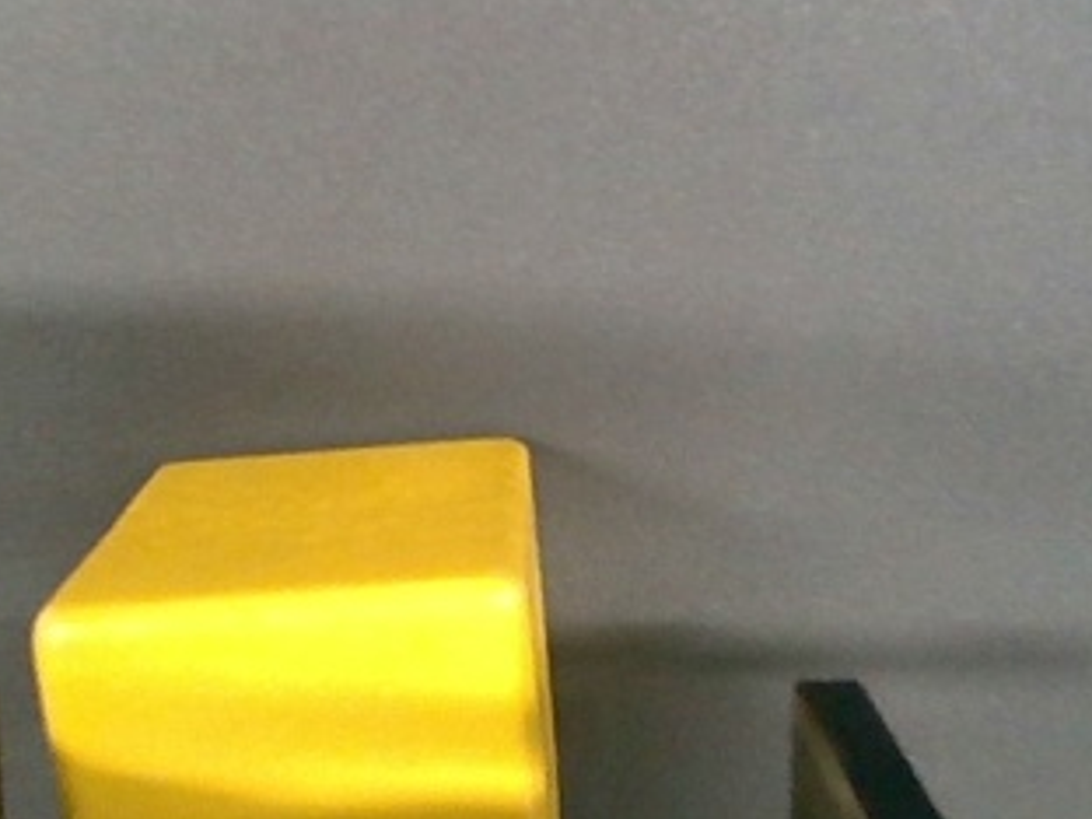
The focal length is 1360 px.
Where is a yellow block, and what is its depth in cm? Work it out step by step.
Position in the image: (295, 663)
Edge pixels: (58, 762), (550, 724)
Apparent size = sqrt((550 - 58)^2 + (762 - 724)^2) = 493 px
Real size: about 4.8 cm
Distance from the camera = focal length * real size / apparent size = 1360 * 4.8 / 493 = 13.2 cm
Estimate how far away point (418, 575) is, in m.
0.133
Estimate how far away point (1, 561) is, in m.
0.186
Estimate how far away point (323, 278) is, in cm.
18.0
